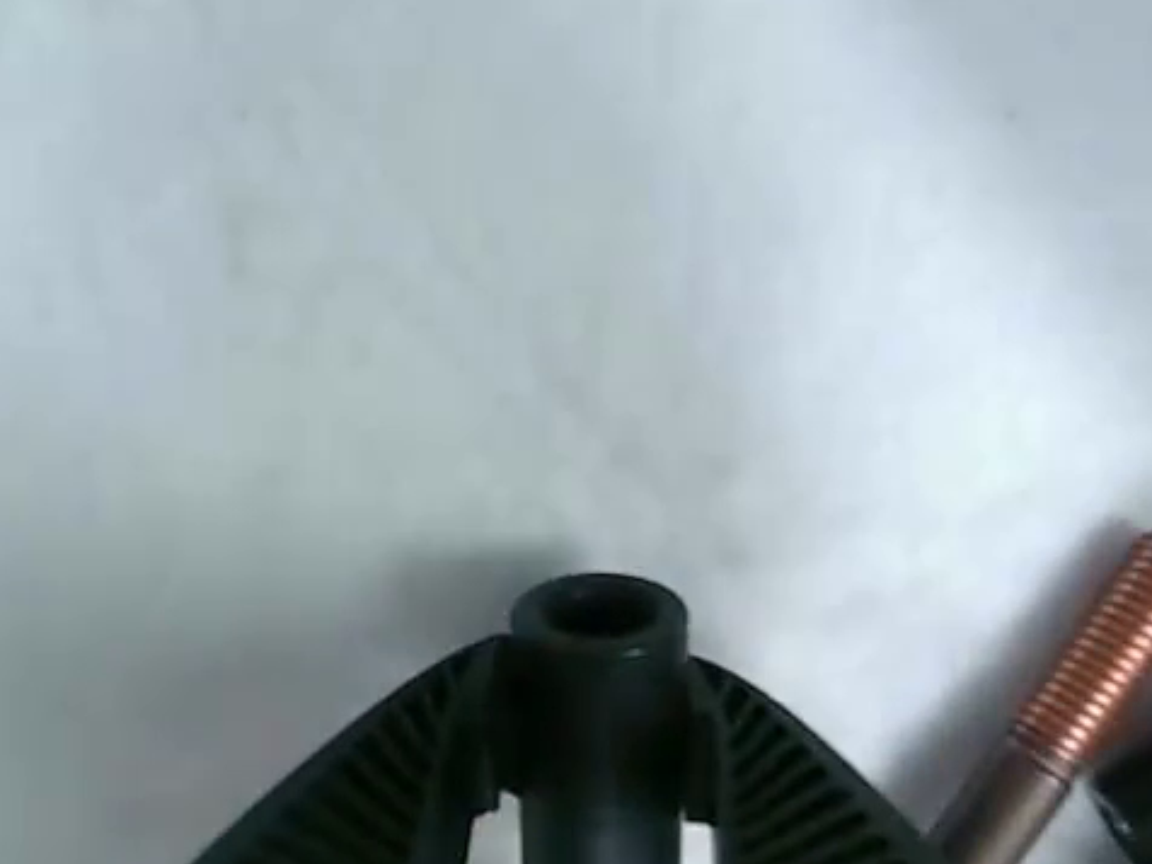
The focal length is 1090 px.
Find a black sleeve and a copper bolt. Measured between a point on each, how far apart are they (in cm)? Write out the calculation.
Black sleeve: pixel (598, 795), depth ≈ 11.8 cm
Copper bolt: pixel (1073, 700), depth ≈ 12.2 cm
Offset across the image ≈ 5.3 cm
Depth offset = 12.2 - 11.8 = 0.4 cm
Straight-line distance = sqrt(offset across the image^2 + depth offset^2) = sqrt(5.3^2 + 0.4^2) = 5.3 cm
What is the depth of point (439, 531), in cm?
12.7
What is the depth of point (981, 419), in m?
0.125
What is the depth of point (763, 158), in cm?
12.1
